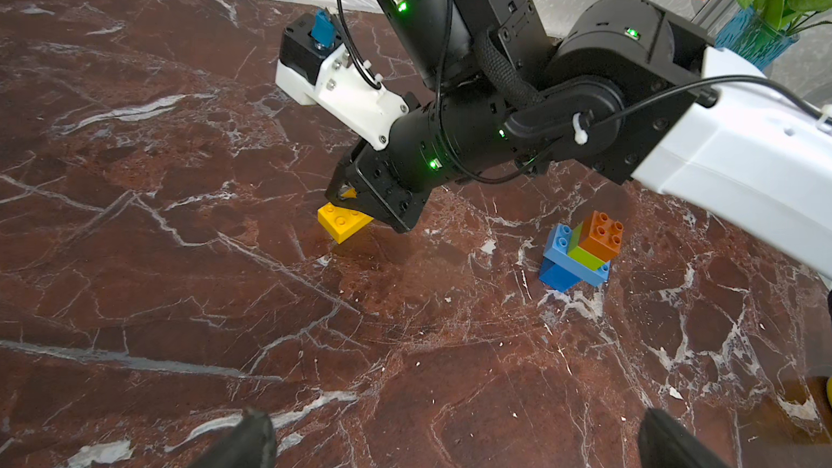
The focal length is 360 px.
### How far must the jaws travel forward to reach the level of the long yellow brick @ (342, 225)?
24.1 cm.

### Identify whether the long yellow brick @ (342, 225) is left or right of the gripper in the image.
Left.

